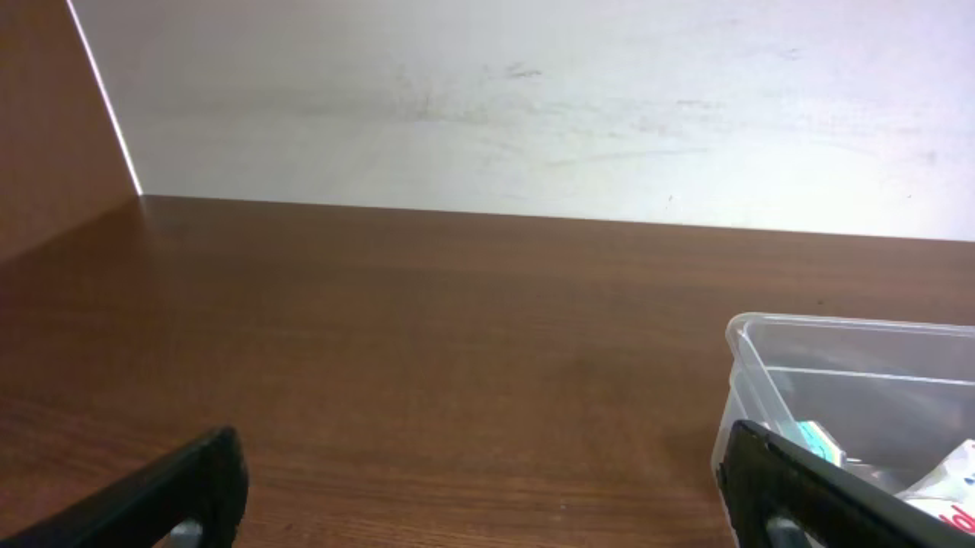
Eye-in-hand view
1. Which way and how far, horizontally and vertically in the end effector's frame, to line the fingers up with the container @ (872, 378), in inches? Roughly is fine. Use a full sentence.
Aligning the claw with the container @ (872, 378) in gripper coordinates takes 8 inches right and 4 inches down.
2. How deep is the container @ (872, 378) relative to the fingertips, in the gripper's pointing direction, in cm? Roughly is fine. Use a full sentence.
The fingertips would come level with the container @ (872, 378) after a forward move of 15 centimeters.
